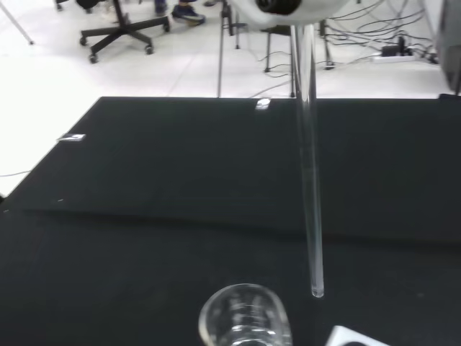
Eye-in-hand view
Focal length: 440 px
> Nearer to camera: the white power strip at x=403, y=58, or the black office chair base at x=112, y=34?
the white power strip
